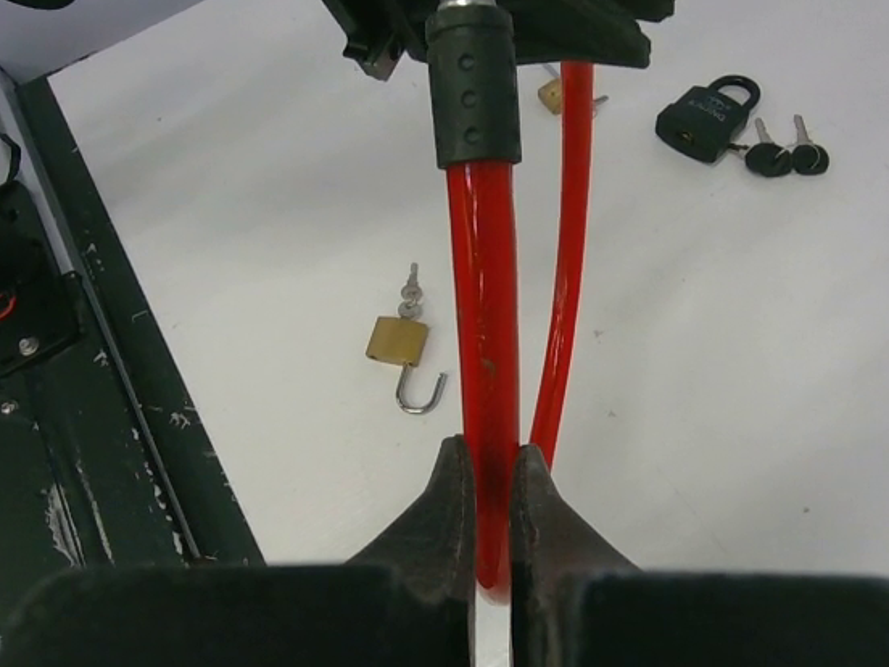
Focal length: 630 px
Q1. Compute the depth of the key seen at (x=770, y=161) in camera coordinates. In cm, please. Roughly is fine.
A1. About 47 centimeters

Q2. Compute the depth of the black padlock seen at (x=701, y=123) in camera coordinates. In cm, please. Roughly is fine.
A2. About 48 centimeters

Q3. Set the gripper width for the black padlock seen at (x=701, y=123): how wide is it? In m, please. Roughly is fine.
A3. About 0.05 meters

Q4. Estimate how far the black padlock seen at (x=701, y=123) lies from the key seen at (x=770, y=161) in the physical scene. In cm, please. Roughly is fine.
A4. About 6 centimeters

